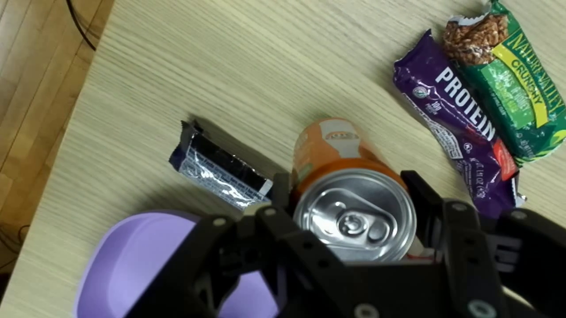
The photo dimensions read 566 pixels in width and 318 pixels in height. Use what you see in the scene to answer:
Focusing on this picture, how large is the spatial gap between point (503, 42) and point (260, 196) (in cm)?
19.8

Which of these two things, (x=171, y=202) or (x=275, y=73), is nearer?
(x=275, y=73)

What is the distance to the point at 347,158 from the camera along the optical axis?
149mm

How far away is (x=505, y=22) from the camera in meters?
0.206

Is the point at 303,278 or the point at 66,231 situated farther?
the point at 66,231

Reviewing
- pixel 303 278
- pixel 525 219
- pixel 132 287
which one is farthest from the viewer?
pixel 132 287

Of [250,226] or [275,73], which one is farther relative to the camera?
[275,73]

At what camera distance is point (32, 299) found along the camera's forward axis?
329 millimetres

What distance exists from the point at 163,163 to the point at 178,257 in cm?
19.6

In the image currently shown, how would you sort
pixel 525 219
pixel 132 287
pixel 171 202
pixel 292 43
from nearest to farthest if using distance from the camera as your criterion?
pixel 525 219 → pixel 292 43 → pixel 171 202 → pixel 132 287

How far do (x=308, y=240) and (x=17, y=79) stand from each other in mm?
1296

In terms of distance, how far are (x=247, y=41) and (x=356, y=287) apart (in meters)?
0.210

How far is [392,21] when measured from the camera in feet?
0.763

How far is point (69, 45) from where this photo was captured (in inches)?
38.60

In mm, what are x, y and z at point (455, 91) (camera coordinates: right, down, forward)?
(115, -43, 219)

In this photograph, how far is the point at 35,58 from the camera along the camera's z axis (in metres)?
1.002

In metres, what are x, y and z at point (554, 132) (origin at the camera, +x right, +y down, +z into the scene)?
(0.186, -0.016, 0.224)

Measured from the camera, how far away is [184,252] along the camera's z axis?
0.324 ft

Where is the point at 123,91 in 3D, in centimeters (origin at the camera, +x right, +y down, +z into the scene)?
(-13.1, -5.2, 26.0)

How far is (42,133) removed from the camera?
107.3cm

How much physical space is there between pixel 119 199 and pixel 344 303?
10.75 inches

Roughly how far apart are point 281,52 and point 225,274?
179mm

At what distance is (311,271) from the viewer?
8.1cm
